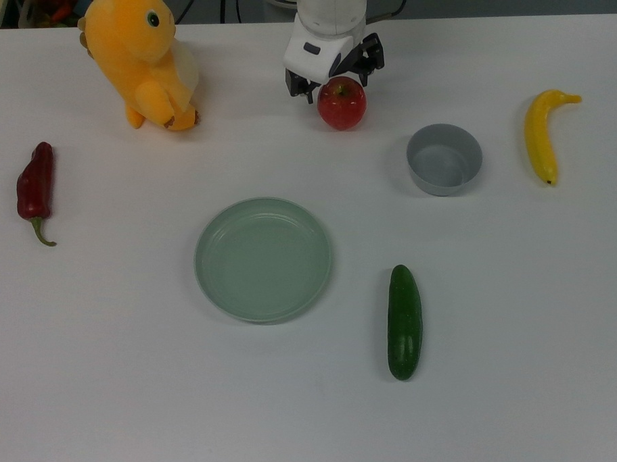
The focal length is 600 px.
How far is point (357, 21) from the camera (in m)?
0.75
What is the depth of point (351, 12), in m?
0.73
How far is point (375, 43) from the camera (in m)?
0.88
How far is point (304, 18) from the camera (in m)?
0.75
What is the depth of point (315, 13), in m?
0.73
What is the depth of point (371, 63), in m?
0.93
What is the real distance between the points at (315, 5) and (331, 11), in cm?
2.0
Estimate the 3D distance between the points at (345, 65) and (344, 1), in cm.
15.0
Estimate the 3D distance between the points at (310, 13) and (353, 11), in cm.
5.3
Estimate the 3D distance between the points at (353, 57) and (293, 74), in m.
0.09
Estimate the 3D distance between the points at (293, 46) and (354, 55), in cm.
10.6
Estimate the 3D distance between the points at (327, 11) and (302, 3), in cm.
4.0
